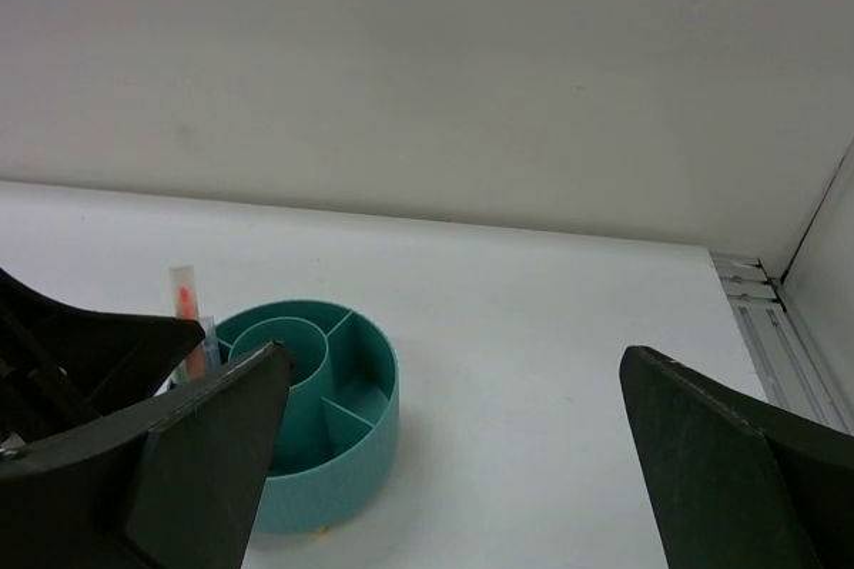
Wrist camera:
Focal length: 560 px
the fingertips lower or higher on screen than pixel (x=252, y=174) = lower
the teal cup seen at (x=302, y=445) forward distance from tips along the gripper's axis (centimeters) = 7.8
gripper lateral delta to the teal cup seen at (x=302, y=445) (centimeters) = left: 9.9
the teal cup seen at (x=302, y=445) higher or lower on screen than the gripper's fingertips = lower
